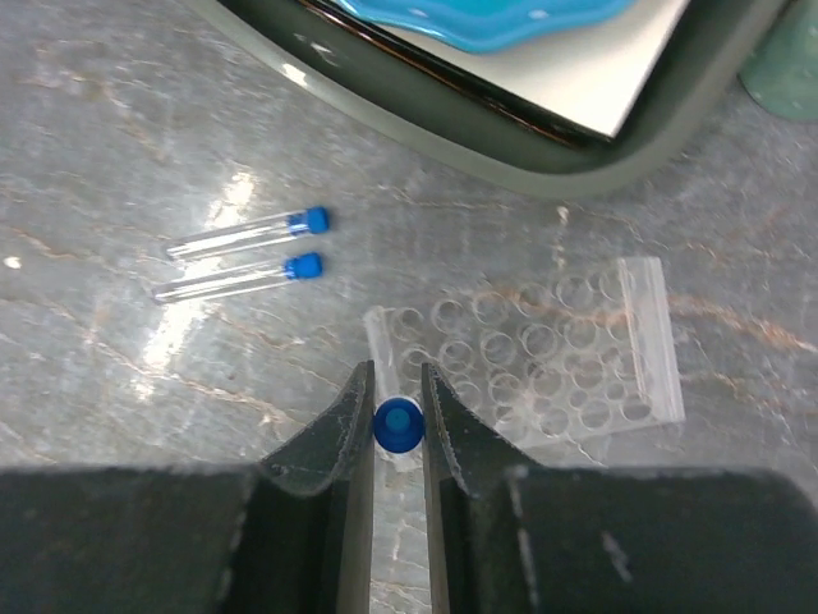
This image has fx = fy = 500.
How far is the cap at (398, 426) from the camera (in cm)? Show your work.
True size ≈ 1.4 cm
Edge pixels: (398, 397), (398, 452)
Apparent size = 452 − 397 = 55 px
Distance = focal length × true size ÷ apparent size = 500 × 1.4 ÷ 55 = 12.7 cm
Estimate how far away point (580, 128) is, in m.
0.209
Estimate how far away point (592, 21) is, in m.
0.186
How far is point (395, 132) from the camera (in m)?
0.190
